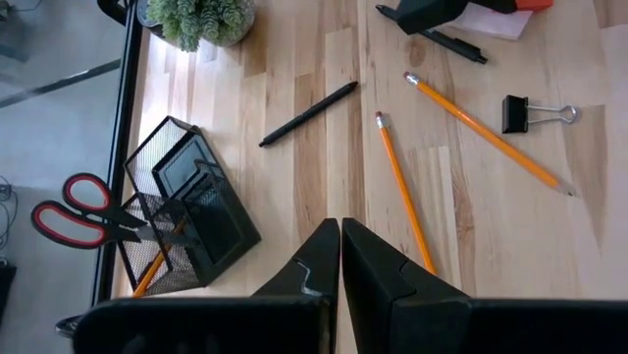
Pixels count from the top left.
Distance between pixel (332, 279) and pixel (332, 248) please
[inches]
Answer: 0.6 in.
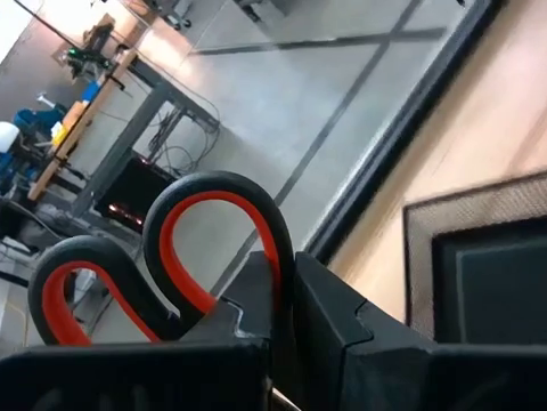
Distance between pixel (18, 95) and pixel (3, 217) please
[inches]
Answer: 71.7 in.
